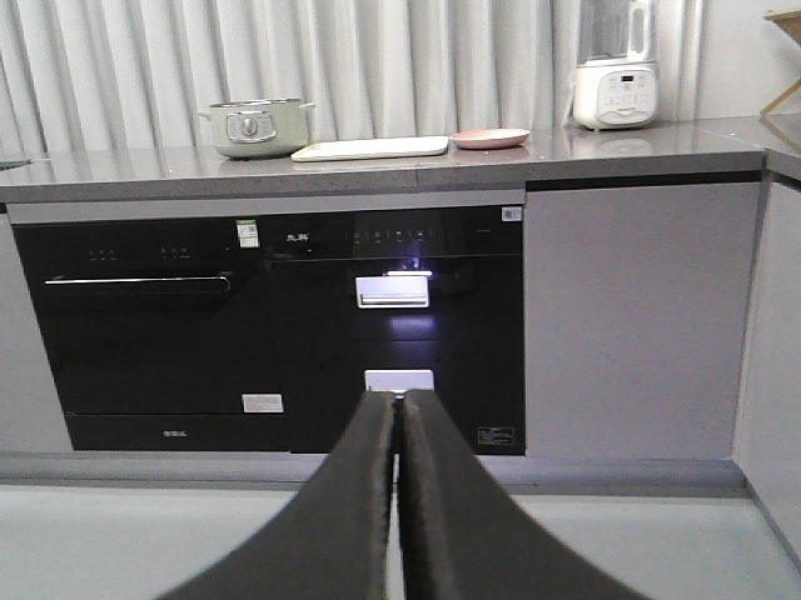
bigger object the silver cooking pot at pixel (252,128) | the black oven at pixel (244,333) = black oven
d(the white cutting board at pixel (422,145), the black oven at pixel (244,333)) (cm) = 63.9
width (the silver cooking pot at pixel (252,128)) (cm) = 13.2
